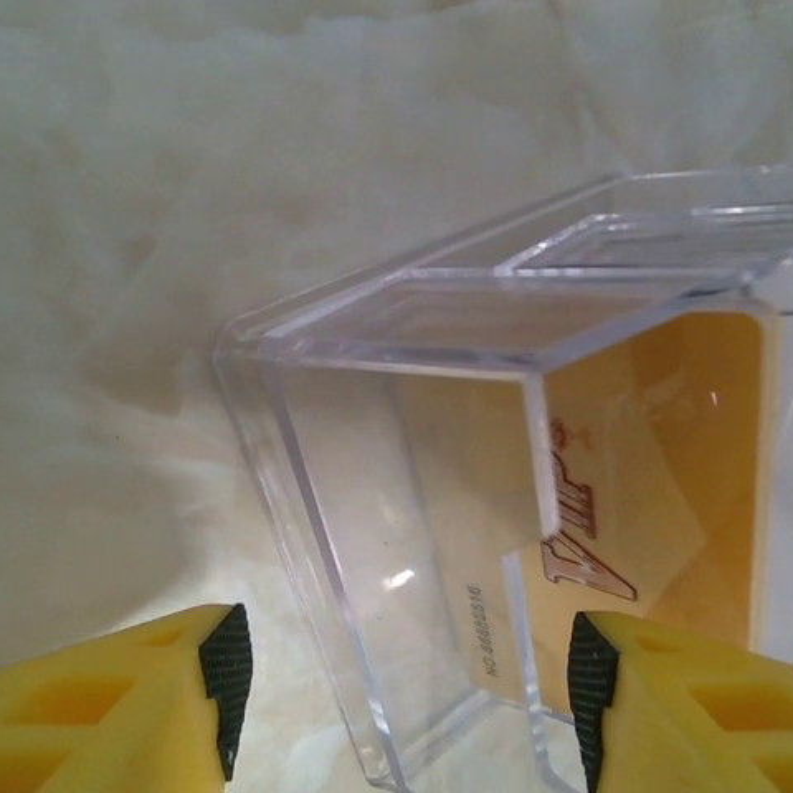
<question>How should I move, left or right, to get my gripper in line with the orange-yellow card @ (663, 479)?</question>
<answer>right</answer>
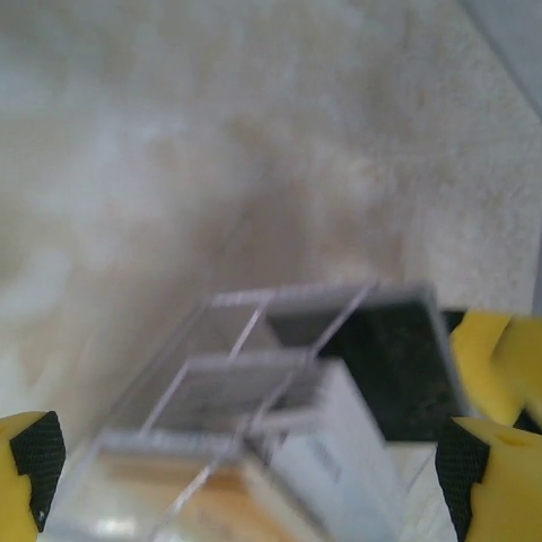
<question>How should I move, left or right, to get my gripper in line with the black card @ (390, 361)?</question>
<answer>right</answer>
